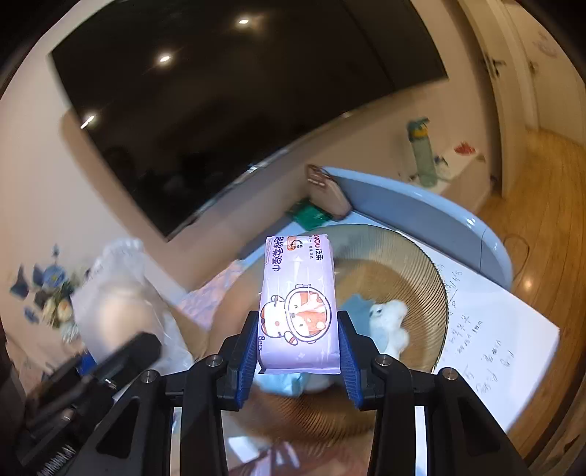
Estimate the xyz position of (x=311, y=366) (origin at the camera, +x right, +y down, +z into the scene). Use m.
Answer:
(0.008, 0.050, 0.097)

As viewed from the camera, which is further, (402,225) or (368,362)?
(402,225)

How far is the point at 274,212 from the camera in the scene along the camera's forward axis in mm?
549

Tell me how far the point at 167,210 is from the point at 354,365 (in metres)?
0.380

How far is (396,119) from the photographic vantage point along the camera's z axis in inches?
22.61

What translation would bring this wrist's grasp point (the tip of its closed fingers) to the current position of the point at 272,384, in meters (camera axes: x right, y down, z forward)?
(-0.023, 0.086, 0.067)

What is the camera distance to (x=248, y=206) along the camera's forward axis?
0.511 meters

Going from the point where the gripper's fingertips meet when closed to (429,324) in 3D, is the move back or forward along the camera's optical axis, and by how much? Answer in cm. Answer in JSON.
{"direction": "forward", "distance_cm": 5.2}

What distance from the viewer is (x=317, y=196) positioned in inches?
18.12

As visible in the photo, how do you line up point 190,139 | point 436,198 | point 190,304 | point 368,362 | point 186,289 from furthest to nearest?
1. point 186,289
2. point 190,304
3. point 190,139
4. point 436,198
5. point 368,362

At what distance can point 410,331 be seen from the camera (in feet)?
0.669

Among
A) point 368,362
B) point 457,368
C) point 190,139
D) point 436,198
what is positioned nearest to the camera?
point 368,362

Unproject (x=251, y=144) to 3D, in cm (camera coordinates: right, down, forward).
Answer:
(-7.6, -19.9, 35.3)

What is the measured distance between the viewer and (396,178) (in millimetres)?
679

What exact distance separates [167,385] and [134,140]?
379mm

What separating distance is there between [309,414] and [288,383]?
0.180ft

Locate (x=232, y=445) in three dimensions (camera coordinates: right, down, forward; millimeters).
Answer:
(-64, 191, 166)

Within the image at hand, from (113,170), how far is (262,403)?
0.412 metres

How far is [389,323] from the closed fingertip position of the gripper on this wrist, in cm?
13.2

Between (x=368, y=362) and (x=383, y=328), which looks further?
(x=383, y=328)

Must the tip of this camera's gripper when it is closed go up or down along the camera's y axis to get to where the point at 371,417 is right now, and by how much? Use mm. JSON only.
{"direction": "down", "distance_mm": 121}

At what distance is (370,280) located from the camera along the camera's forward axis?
30.2cm

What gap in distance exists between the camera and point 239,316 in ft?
0.982

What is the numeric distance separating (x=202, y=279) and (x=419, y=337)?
49.1 centimetres

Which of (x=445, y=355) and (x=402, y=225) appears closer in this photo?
(x=445, y=355)

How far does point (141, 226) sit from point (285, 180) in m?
0.353

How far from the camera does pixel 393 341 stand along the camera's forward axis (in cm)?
19.5
